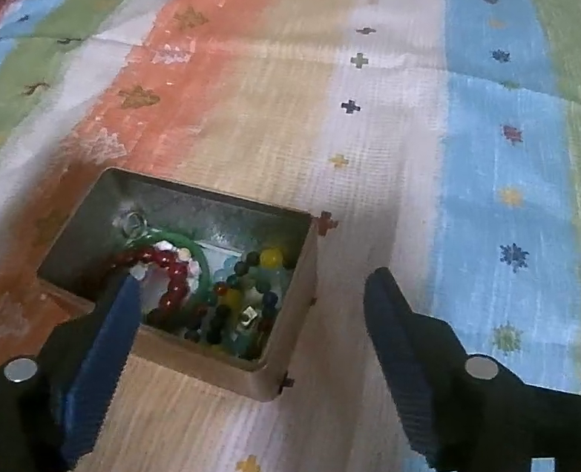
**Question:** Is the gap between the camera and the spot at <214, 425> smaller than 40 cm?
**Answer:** yep

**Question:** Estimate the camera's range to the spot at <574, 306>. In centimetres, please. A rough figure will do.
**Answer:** 27 cm

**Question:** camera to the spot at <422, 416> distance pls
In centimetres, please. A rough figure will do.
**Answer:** 8 cm

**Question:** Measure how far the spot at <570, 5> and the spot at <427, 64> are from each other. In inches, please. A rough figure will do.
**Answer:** 11 in

